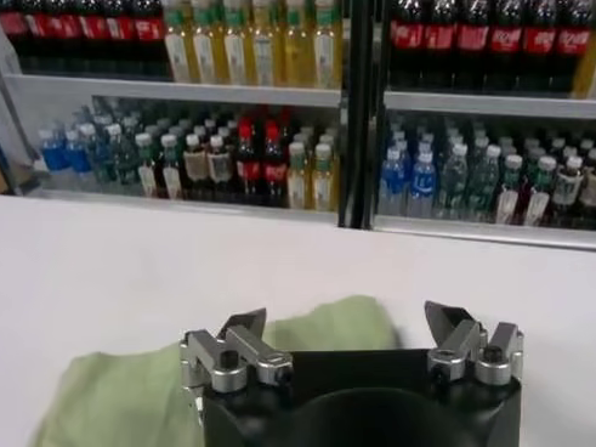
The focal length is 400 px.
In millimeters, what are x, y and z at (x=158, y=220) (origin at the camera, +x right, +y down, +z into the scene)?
(-112, -2, 340)

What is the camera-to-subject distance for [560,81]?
869 millimetres

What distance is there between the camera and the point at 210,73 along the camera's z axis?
1.026m

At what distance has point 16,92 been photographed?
1164 mm

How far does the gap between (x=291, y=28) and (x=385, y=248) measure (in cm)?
81.2

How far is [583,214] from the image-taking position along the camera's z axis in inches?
38.25

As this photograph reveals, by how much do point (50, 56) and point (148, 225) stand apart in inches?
40.65

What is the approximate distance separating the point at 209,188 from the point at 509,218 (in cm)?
83.7

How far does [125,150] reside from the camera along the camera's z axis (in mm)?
1195

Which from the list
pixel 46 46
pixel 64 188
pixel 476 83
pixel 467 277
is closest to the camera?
pixel 467 277

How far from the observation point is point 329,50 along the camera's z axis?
93.5cm

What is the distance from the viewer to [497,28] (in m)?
0.841

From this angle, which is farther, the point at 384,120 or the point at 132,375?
the point at 384,120

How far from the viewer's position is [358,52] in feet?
2.702

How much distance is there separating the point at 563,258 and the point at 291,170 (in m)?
0.873

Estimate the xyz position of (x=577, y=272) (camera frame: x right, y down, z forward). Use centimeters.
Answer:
(19.5, 3.4, 26.1)

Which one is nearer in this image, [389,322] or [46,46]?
[389,322]

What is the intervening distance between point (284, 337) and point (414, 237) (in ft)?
0.441

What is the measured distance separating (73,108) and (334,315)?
142.6 centimetres

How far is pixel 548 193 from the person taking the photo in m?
0.969

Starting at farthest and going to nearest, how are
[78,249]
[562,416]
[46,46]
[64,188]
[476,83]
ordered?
[64,188], [46,46], [476,83], [78,249], [562,416]

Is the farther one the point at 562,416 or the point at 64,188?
the point at 64,188

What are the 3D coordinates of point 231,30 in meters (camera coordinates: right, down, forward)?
(-0.155, -0.453, 0.972)
